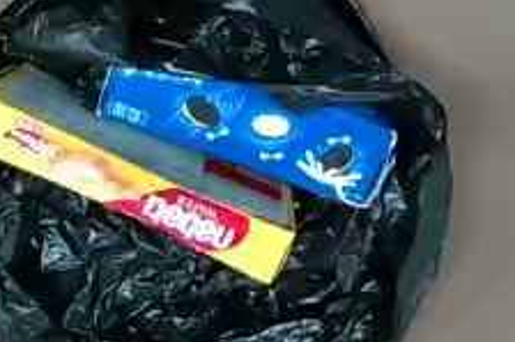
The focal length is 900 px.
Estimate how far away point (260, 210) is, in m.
0.529
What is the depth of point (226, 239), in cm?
51.9
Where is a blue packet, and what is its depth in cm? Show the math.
Position in the image: (332, 150)
Opposite edges: (109, 73), (388, 166)
Size in the image = sqrt((388 - 109)^2 + (166 - 73)^2) = 294 px
Physical size: about 17.6 cm
Distance from the camera = focal length * physical size / size in the image = 900 * 17.6 / 294 = 53.9 cm
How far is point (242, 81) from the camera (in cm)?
51.2
